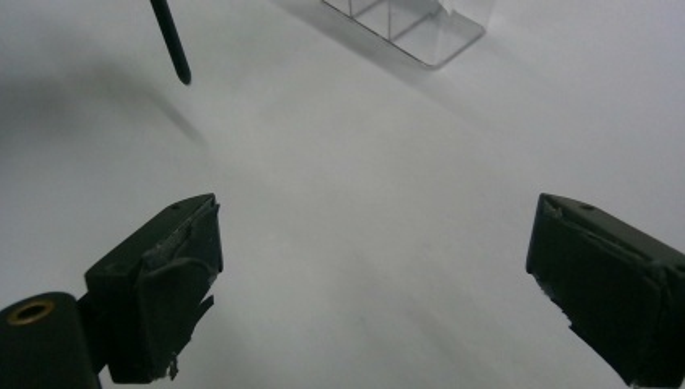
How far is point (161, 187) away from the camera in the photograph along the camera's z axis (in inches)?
8.57

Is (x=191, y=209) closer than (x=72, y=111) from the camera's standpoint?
Yes

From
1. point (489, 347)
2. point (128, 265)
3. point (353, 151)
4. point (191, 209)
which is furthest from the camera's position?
point (353, 151)

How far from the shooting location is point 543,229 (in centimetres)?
8.5

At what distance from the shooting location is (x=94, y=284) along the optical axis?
0.06m

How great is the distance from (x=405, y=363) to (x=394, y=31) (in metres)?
0.21

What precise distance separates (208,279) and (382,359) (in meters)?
0.11

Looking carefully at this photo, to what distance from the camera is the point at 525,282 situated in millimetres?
169

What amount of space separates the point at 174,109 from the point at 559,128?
0.25m

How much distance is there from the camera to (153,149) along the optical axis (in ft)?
0.77

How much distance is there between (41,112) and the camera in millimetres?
262

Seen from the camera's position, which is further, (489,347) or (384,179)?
(384,179)

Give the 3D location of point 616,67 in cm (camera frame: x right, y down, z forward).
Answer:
(17.7, -8.2, 22.6)

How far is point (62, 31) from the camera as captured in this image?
1.012ft

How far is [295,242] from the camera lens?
0.19 m

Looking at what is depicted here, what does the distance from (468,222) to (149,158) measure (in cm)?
20.2

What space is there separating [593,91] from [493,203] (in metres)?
0.11

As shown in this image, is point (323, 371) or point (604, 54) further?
point (604, 54)

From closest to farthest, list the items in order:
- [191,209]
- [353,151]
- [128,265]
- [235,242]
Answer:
[128,265], [191,209], [235,242], [353,151]

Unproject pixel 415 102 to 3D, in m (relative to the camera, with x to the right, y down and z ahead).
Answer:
(0.047, -0.060, 0.230)

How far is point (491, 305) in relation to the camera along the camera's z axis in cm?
16.6

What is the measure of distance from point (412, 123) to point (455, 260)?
9.0 cm

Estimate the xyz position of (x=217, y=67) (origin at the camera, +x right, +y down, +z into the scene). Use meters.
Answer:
(-0.095, -0.097, 0.266)
